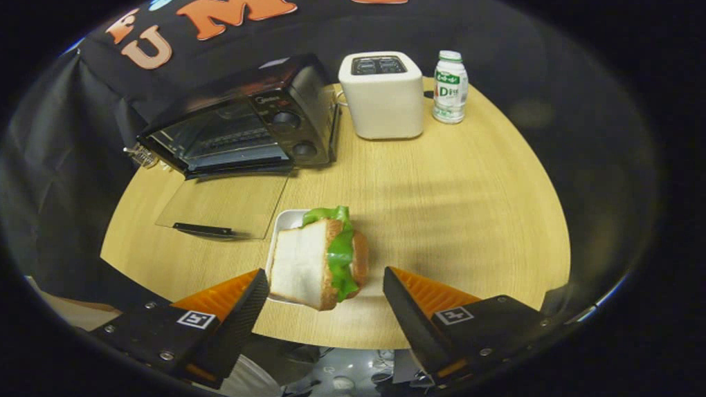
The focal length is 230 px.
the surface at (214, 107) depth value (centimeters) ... 25.0
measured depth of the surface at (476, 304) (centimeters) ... 8.5
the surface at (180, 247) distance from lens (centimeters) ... 33.3
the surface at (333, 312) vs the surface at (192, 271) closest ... surface at (333, 312)
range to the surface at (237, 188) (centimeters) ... 39.1
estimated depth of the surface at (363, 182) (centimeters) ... 35.8
